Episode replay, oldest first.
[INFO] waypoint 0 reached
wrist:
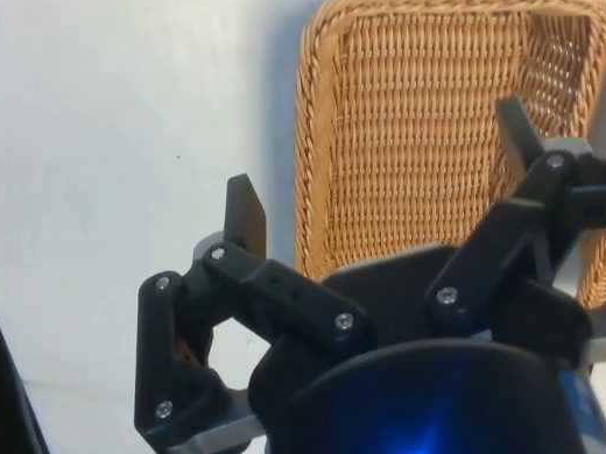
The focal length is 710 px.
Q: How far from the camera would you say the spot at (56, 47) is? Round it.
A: 19 inches
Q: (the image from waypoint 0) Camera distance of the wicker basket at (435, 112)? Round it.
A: 21 inches
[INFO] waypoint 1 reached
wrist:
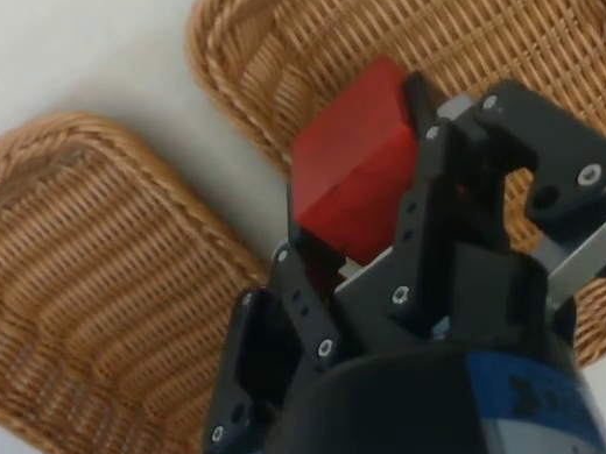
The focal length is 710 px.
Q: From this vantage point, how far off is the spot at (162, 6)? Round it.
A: 14 inches
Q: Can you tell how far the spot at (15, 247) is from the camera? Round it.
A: 16 inches
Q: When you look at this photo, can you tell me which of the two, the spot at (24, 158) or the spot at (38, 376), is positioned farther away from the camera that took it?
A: the spot at (38, 376)
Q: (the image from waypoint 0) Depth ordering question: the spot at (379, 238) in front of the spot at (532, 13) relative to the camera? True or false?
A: false
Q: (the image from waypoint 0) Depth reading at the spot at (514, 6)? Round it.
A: 17 inches
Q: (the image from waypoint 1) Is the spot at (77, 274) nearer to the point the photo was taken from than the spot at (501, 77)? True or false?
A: false
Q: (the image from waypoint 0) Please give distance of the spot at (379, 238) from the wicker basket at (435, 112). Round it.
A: 5 inches
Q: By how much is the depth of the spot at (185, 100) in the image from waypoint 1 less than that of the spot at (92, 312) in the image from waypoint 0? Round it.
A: 11 inches
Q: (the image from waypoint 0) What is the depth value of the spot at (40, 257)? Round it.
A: 24 inches
